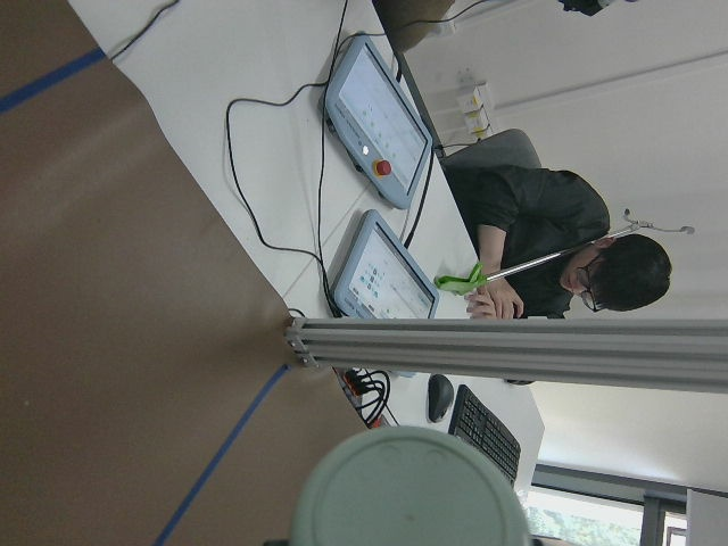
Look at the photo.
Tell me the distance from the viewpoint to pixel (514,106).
245 centimetres

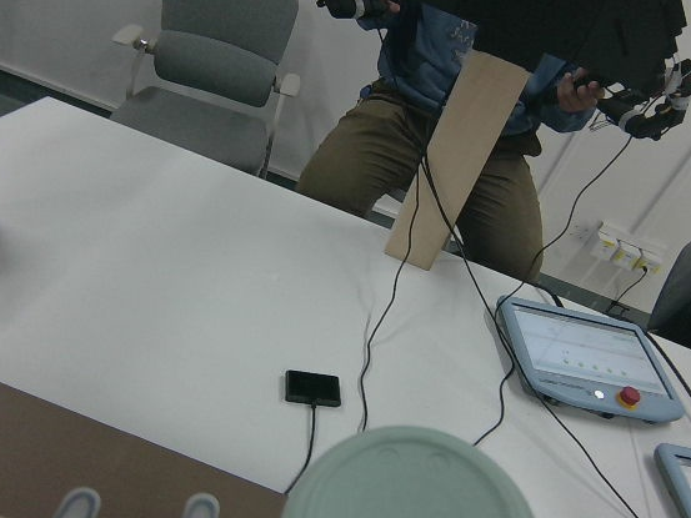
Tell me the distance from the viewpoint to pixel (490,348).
97 centimetres

